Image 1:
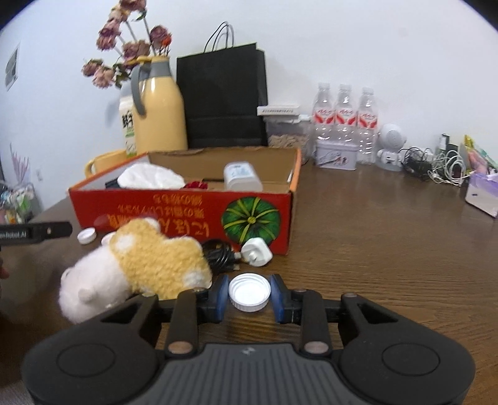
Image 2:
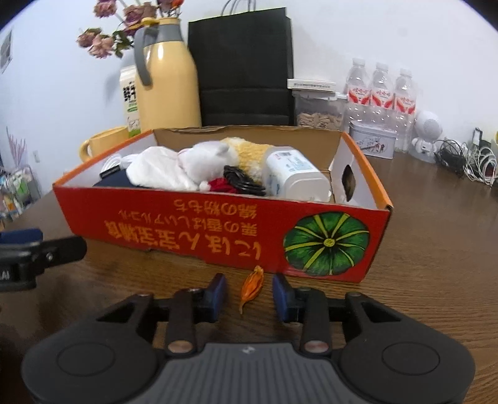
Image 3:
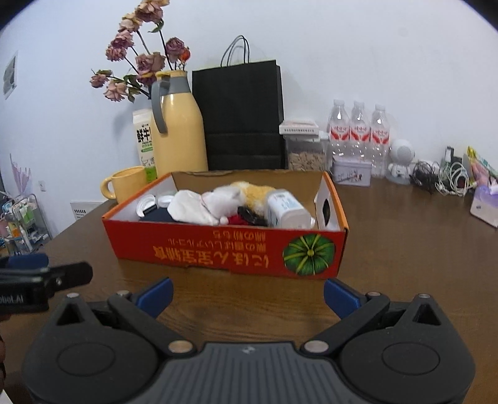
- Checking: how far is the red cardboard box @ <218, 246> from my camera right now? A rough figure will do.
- 10 in
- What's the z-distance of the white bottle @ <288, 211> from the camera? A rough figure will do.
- 11 in
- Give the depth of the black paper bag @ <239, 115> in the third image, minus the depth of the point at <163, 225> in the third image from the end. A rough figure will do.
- 13 in
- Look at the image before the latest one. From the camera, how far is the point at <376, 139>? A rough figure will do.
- 16 in
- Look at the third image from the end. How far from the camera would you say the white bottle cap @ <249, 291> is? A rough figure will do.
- 5 in
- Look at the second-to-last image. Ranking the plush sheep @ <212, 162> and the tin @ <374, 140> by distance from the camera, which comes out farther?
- The tin
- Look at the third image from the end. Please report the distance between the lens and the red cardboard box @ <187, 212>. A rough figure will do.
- 9 in
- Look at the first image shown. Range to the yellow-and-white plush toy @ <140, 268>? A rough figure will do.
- 6 in
